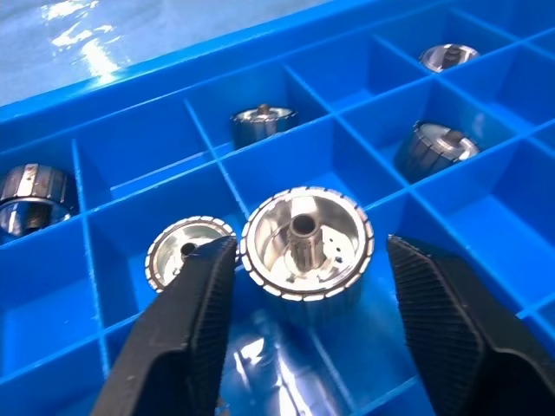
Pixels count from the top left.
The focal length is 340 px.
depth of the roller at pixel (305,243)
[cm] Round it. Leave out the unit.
10

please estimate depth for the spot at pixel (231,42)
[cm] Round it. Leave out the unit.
16

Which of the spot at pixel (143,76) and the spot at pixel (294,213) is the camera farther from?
spot at pixel (143,76)

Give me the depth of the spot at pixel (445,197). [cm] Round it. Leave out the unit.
14

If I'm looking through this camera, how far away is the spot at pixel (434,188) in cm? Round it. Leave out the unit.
13

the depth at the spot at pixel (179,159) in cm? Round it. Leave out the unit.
18

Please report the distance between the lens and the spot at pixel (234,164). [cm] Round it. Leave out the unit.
14

